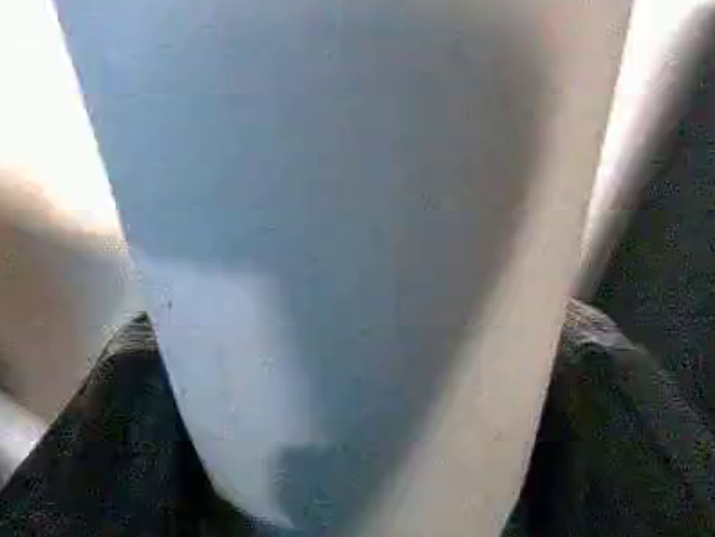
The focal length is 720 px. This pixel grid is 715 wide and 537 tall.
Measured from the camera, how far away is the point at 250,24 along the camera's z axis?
0.147ft

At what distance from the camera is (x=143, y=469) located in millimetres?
63

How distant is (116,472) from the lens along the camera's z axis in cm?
6.2

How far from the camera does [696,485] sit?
6.2 centimetres

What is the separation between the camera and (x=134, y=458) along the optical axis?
0.064 m

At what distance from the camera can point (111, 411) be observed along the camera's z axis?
0.067 metres

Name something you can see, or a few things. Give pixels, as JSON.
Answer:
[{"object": "tube", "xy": [338, 158]}]
